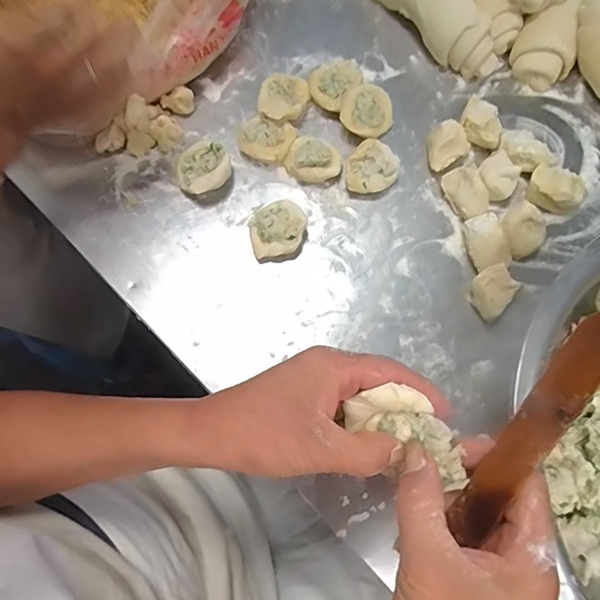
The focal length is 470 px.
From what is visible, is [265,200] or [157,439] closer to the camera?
[157,439]

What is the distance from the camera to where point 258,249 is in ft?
1.470

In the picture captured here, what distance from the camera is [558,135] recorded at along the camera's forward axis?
1.598 ft

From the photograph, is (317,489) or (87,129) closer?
(317,489)

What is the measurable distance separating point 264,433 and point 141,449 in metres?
0.077

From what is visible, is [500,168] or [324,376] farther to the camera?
[500,168]

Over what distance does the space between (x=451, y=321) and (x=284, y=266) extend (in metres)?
0.168

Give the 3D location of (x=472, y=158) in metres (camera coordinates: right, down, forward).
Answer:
(0.179, -0.146, 0.485)

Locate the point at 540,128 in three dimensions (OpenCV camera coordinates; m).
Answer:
(0.250, -0.178, 0.488)

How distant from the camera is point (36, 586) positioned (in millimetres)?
237

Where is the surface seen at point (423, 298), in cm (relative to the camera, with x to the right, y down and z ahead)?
(11.8, -0.2, 44.9)

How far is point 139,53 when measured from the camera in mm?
427

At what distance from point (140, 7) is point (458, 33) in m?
0.312

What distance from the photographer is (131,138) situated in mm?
473

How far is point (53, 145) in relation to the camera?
18.76 inches

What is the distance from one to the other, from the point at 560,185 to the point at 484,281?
12.4cm

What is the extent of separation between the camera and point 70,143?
47.9 cm

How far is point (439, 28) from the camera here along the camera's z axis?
1.578 feet

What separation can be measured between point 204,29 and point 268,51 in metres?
0.083

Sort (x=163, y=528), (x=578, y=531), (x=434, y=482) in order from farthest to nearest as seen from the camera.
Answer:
(x=163, y=528) > (x=578, y=531) > (x=434, y=482)

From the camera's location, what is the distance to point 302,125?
488mm

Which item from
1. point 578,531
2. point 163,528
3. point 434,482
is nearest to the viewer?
point 434,482

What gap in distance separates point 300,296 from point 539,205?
253 millimetres
